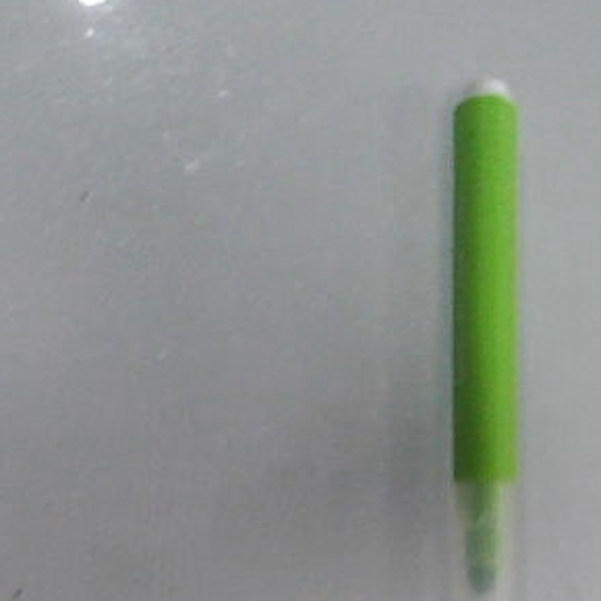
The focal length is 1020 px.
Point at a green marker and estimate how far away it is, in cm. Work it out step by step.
Pixel: (485, 318)
Endpoints: (485, 83), (485, 593)
Apparent span = 593 - 83 = 510 px
Actual span ≈ 13.1 cm
Depth = focal length · actual span / apparent span = 1020 · 13.1 / 510 = 26.2 cm
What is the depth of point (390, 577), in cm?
25.4
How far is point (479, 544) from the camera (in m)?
0.254
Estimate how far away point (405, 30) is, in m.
0.269
